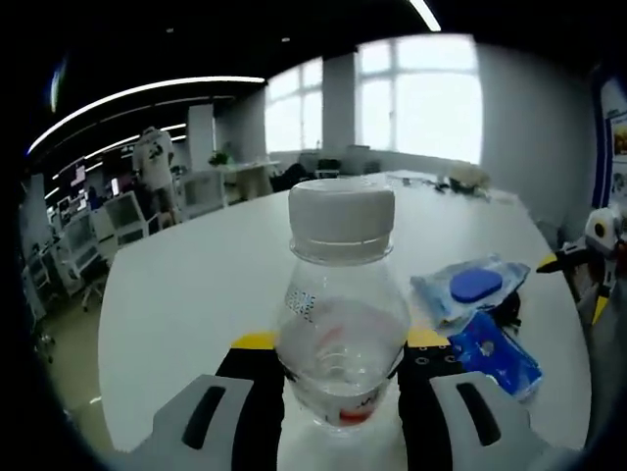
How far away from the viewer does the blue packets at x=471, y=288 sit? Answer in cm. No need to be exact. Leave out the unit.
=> 27
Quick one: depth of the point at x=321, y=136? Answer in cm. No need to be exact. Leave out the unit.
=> 309
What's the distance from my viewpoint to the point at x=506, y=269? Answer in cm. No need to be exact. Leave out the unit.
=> 28
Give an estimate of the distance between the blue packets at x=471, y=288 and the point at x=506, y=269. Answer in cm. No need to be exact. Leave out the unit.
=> 10
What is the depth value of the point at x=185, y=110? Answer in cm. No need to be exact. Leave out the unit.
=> 347
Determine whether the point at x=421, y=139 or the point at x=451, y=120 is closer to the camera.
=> point at x=451, y=120
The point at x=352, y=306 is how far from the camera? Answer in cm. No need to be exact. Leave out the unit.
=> 7
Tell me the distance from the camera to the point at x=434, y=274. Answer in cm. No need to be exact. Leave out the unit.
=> 33
